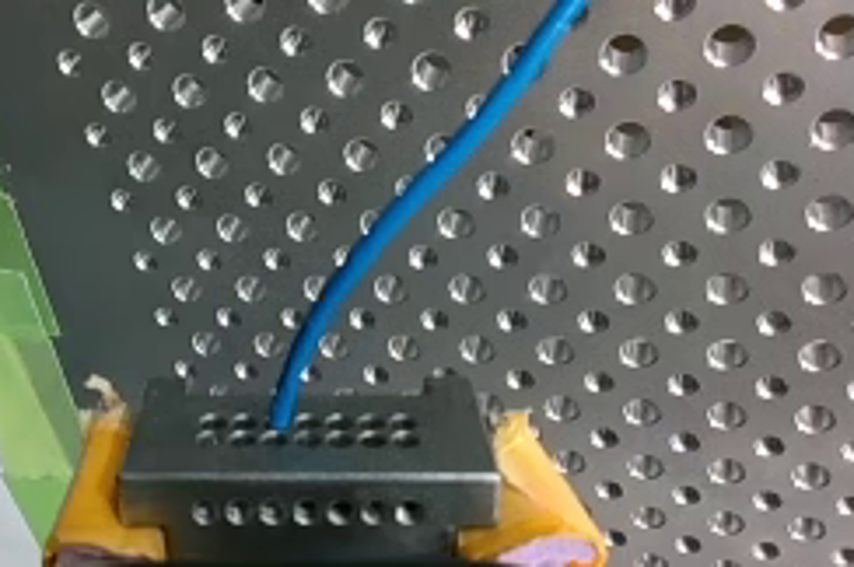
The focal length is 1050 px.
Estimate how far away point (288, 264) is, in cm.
28.2
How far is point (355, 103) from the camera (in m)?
0.245
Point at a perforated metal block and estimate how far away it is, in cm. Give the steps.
Pixel: (358, 488)
Edge pixels: (124, 469), (495, 469)
Span in the image = 495 - 124 = 371 px
Actual span ≈ 4.0 cm
Depth = focal length * actual span / span in the image = 1050 * 4.0 / 371 = 11.3 cm
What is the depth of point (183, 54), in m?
0.251
